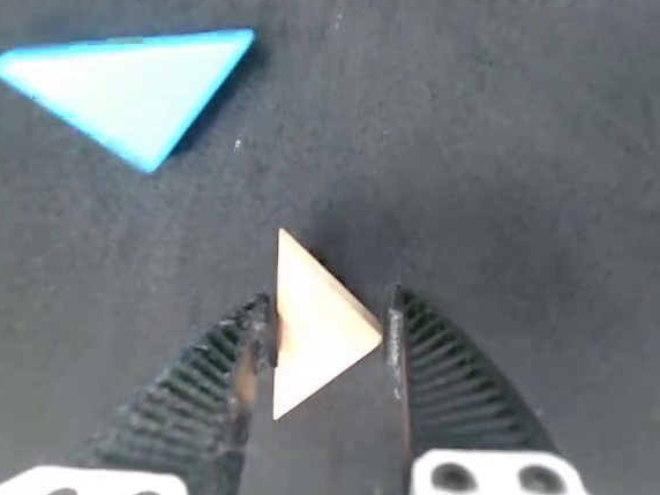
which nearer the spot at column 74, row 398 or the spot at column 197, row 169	the spot at column 197, row 169
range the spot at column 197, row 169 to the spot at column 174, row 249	0.9 inches
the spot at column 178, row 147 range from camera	4.7 inches
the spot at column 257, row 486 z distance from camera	6.5 inches
